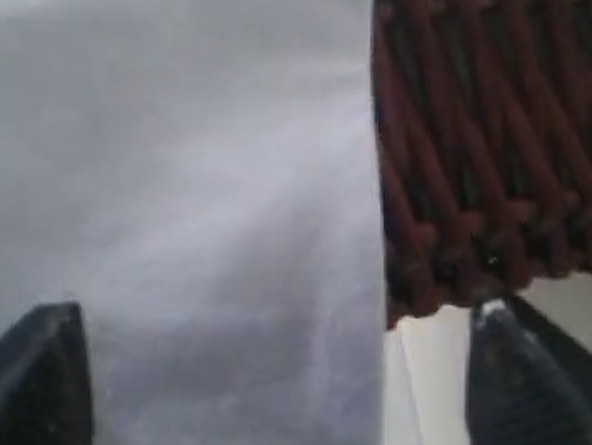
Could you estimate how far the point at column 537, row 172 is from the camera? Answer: 17.1 centimetres
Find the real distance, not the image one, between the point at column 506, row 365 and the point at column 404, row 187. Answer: 6.2 centimetres
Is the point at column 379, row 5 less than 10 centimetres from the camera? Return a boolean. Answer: False
